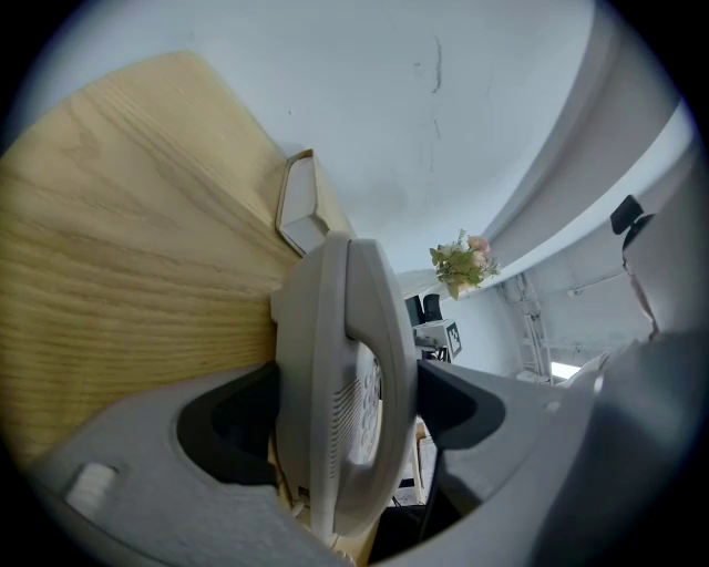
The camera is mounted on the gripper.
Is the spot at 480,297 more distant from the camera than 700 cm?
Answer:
No.
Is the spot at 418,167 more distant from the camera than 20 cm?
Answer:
Yes.
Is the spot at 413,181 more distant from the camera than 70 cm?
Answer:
No.
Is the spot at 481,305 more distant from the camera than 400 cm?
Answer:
No.
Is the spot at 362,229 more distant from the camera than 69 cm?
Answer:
No.
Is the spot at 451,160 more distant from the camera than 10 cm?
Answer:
Yes.
